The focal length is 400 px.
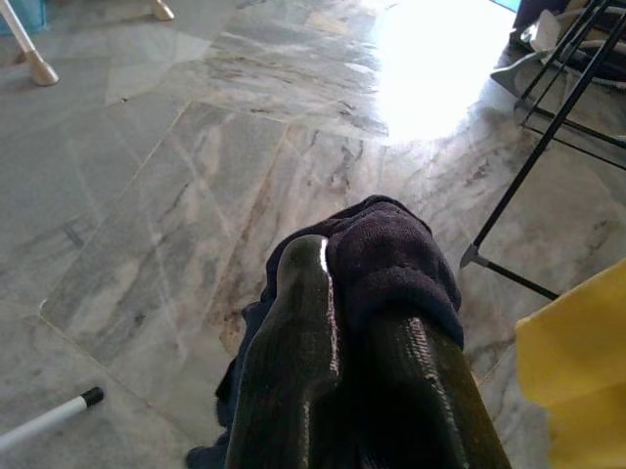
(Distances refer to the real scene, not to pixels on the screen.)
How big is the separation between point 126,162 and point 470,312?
2.940 feet

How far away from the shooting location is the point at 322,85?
1307mm

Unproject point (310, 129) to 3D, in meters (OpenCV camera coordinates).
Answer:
(-0.024, -0.310, 1.168)

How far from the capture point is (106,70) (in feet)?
3.867

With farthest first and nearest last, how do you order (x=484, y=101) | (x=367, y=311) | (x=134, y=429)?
(x=484, y=101), (x=134, y=429), (x=367, y=311)

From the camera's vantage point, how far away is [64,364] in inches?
27.51

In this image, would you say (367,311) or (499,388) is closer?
(367,311)

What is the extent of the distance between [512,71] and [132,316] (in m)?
1.396

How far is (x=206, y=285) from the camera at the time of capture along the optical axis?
0.830 meters

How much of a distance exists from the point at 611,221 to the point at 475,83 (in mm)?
667

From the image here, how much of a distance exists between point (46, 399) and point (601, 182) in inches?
59.79

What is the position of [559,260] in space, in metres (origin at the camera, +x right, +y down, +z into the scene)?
(0.625, 0.066, 1.032)

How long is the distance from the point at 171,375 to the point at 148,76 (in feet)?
2.970

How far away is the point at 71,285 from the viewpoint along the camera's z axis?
2.571 feet

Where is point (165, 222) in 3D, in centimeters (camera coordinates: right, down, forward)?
(-34.7, -2.9, 90.2)

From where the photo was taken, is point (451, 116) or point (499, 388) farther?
point (451, 116)

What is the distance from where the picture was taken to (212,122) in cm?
111.7

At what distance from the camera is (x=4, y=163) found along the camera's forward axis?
0.926m

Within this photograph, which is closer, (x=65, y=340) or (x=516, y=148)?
(x=65, y=340)

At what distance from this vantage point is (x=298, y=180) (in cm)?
104.2

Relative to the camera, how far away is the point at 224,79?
48.81 inches

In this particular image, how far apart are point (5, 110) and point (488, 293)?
50.95 inches

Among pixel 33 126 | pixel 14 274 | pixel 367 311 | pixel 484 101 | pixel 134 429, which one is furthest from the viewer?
pixel 484 101
